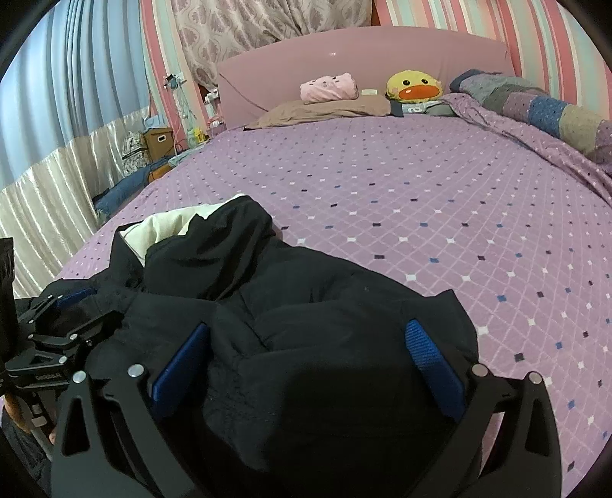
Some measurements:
Operator: how much farther is point (183, 104) compared to point (400, 115)
[mm] Leave out the unit.
Robot: 573
Operator: What's the camera's distance to point (497, 360) (mm)? Leave out the unit.
Robot: 97
Operator: Judging from the image, how far is point (400, 115) from point (294, 438) (mm)? Leave out the unit.
Robot: 1019
